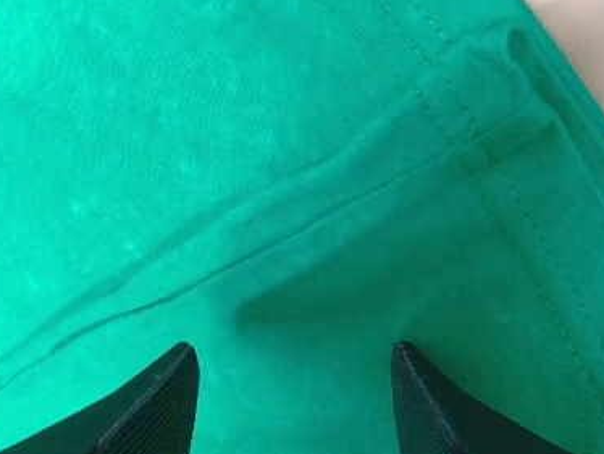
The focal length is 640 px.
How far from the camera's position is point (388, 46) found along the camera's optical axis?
0.441 ft

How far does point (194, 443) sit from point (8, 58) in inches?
4.54

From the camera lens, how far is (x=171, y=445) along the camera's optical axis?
12.1 cm

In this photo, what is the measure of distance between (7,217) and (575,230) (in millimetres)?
152

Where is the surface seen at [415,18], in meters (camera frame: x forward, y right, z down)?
(0.131, 0.023, -0.042)

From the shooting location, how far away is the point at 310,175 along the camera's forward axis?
14.5 cm

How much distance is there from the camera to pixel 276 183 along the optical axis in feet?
0.49

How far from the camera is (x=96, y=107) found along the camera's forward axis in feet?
0.54

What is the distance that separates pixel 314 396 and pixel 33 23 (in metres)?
0.12

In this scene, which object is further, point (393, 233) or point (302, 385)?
point (302, 385)

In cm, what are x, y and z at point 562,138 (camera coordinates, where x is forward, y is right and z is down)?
(12.6, 5.2, -1.8)

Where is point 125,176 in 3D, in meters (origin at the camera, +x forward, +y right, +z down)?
(0.165, -0.045, -0.013)

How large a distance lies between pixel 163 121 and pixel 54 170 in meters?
0.04

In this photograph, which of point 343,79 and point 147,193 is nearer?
point 343,79

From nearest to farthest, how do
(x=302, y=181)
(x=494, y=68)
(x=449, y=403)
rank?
(x=449, y=403) → (x=494, y=68) → (x=302, y=181)

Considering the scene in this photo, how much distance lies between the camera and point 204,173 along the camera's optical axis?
156 mm

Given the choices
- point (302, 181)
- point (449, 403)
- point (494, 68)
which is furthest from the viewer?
point (302, 181)

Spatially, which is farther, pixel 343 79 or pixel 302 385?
pixel 302 385

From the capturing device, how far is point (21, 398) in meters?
0.20

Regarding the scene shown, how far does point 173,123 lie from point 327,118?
0.129 feet

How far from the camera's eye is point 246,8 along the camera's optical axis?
5.65 inches

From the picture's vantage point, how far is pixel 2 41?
170 millimetres

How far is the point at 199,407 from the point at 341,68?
0.10 metres
